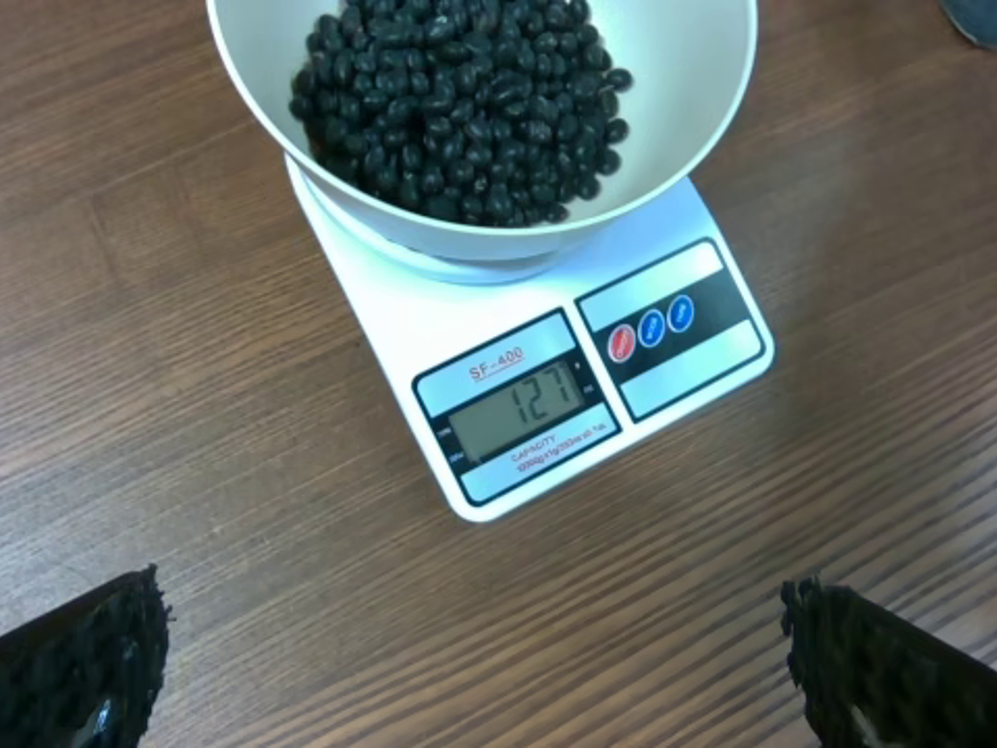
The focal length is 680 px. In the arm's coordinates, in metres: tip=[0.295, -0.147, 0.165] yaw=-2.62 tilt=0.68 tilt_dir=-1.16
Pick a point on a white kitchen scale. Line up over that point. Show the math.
White kitchen scale: pixel (549, 356)
Spot straight below the gripper: (450, 555)
Offset right in the picture ~ 0.037 m
Offset up in the picture ~ 0.078 m
Picture right, in the arm's axes = (cos(yaw), sin(yaw)) = (cos(-2.62), sin(-2.62)) = (-0.867, -0.498)
Picture up, in the arm's axes = (-sin(yaw), cos(yaw)) = (0.498, -0.867)
Move = offset right * picture right + offset up * picture up = 0.037 * (-0.867, -0.498) + 0.078 * (0.498, -0.867) = (0.007, -0.086) m
Target = tip + move = (0.295, -0.147) + (0.007, -0.086) = (0.302, -0.233) m
Distance to move = sqrt(0.007**2 + (-0.086)**2) = 0.086 m
Lined up before moving (within 0.02 m)? 0.086 >= 0.02, so no
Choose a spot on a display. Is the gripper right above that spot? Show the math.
Display: pixel (541, 397)
Spot straight below the gripper: (450, 555)
Offset right in the picture ~ 0.033 m
Offset up in the picture ~ 0.062 m
Picture right, in the arm's axes = (cos(yaw), sin(yaw)) = (cos(-2.62), sin(-2.62)) = (-0.867, -0.498)
Picture up, in the arm's axes = (-sin(yaw), cos(yaw)) = (0.498, -0.867)
Move = offset right * picture right + offset up * picture up = 0.033 * (-0.867, -0.498) + 0.062 * (0.498, -0.867) = (0.002, -0.070) m
Target = tip + move = (0.295, -0.147) + (0.002, -0.070) = (0.297, -0.217) m
Distance to move = sqrt(0.002**2 + (-0.070)**2) = 0.070 m
Lined up (within 0.02 m)? 0.070 >= 0.02, so no
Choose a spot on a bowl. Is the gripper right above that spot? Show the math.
Bowl: pixel (680, 40)
Spot straight below the gripper: (450, 555)
Offset right in the picture ~ 0.077 m
Offset up in the picture ~ 0.186 m
Picture right, in the arm's axes = (cos(yaw), sin(yaw)) = (cos(-2.62), sin(-2.62)) = (-0.867, -0.498)
Picture up, in the arm's axes = (-sin(yaw), cos(yaw)) = (0.498, -0.867)
Move = offset right * picture right + offset up * picture up = 0.077 * (-0.867, -0.498) + 0.186 * (0.498, -0.867) = (0.026, -0.200) m
Target = tip + move = (0.295, -0.147) + (0.026, -0.200) = (0.321, -0.347) m
Distance to move = sqrt(0.026**2 + (-0.200)**2) = 0.202 m
Lined up (within 0.02 m)? 0.202 >= 0.02, so no
